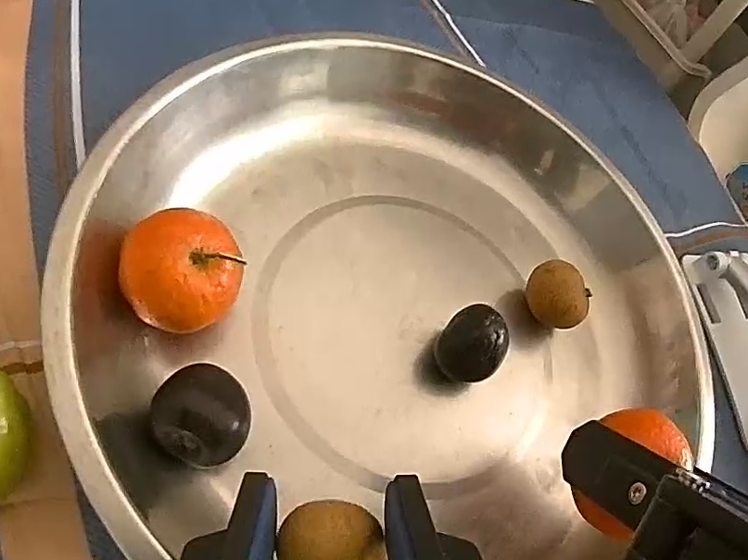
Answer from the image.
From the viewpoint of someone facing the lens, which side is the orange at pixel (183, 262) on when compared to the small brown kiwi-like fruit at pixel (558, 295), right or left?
right

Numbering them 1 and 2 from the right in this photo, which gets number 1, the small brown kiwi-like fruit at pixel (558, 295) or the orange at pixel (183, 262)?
the small brown kiwi-like fruit

